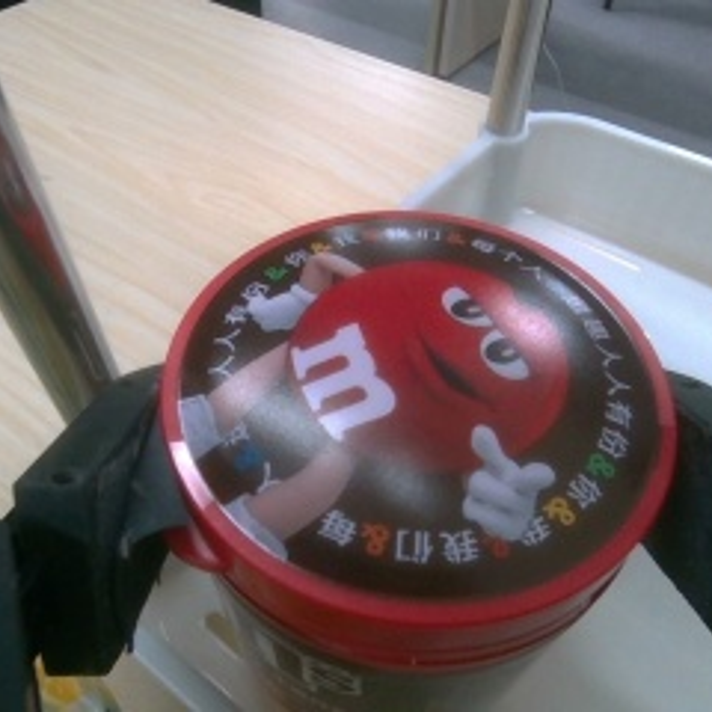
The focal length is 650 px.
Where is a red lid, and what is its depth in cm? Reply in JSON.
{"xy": [416, 401], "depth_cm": 7.9}
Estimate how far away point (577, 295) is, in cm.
9.2
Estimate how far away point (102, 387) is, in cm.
8.7
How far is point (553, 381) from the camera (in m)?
0.082
